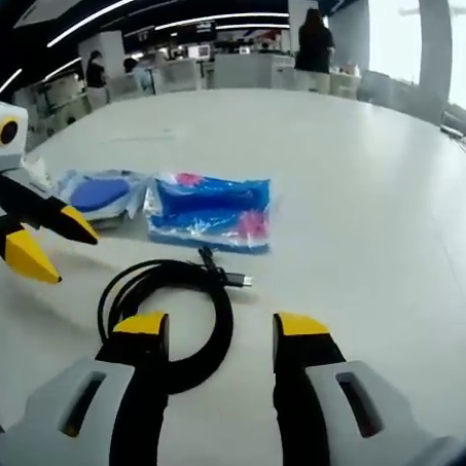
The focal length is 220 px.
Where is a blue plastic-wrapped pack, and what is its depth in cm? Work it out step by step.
Location: (190, 210)
Edges: (144, 207), (268, 217)
Size in pixels = sqrt((268 - 144)**2 + (217 - 207)**2) = 124 px
Actual size ~ 13.2 cm
Depth = focal length * actual size / size in pixels = 220 * 13.2 / 124 = 23.4 cm
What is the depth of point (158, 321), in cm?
9.1
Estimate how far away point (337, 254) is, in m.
0.187
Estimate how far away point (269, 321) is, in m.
0.151
